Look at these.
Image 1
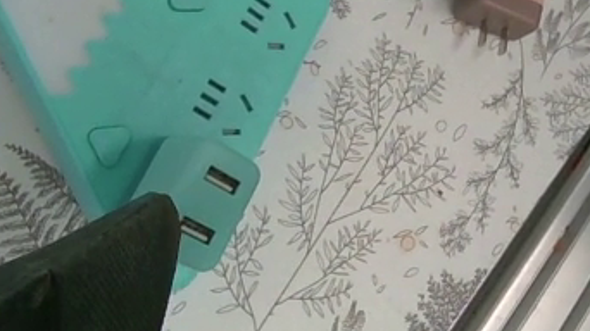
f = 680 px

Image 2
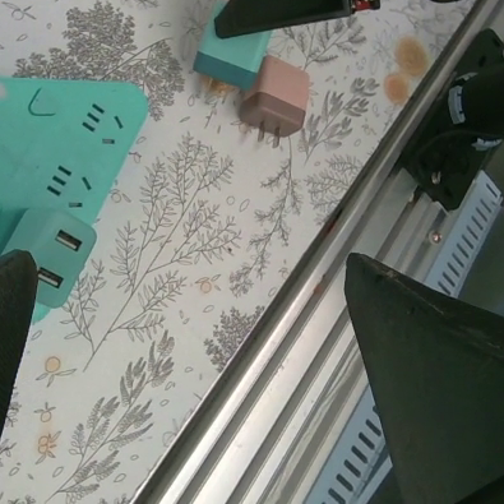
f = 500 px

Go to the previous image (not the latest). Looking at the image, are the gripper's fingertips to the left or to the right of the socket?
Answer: Right
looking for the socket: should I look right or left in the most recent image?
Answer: Left
